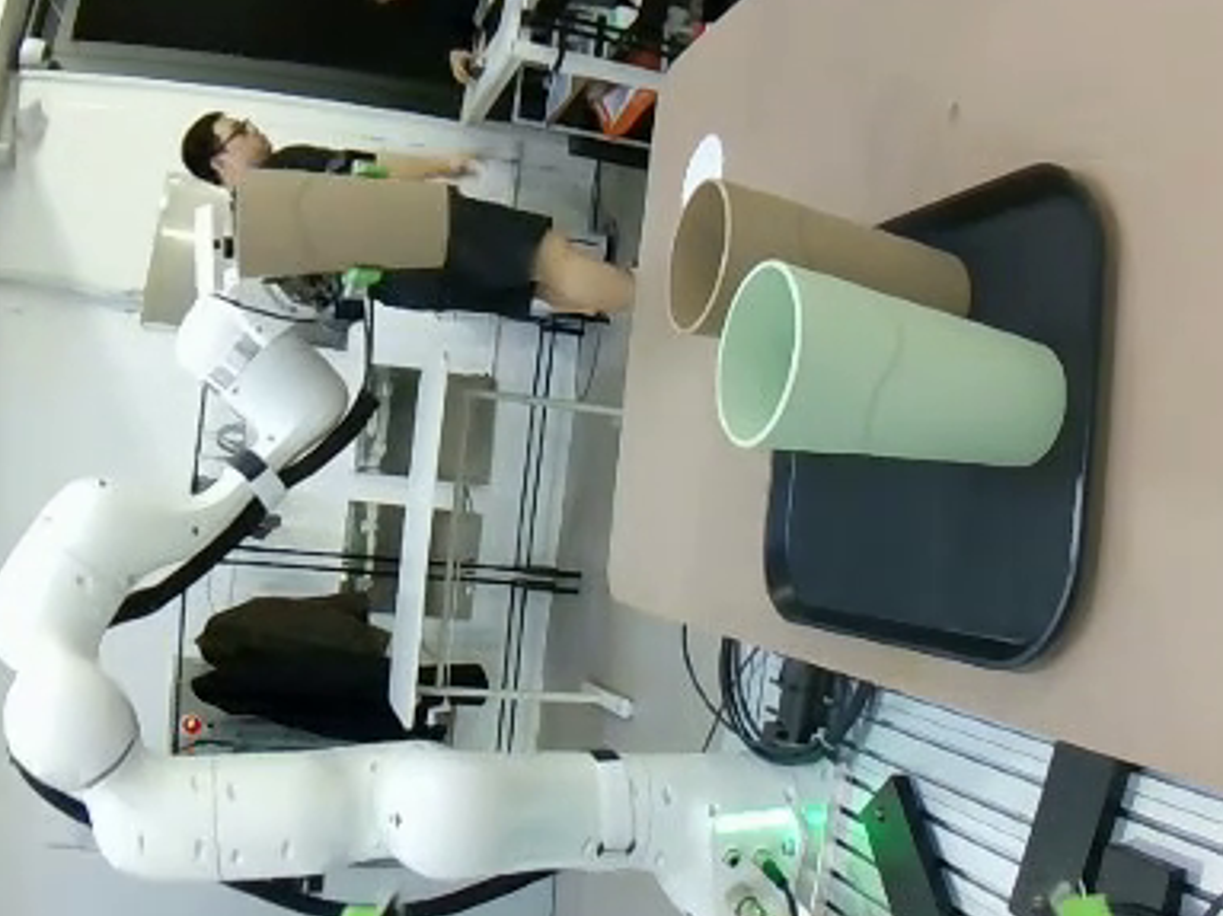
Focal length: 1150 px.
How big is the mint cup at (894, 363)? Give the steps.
Real size ~ 17.1 cm
Endpoints: (720, 352), (1061, 375)
Apparent size = sqrt((1061 - 720)**2 + (375 - 352)**2) = 342 px
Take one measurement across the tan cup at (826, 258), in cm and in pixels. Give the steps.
Real size ~ 16.1 cm
Endpoints: (672, 258), (953, 258)
Apparent size = 953 - 672 = 281 px
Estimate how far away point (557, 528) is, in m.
4.58
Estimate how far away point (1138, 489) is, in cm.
49.3
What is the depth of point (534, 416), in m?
4.54
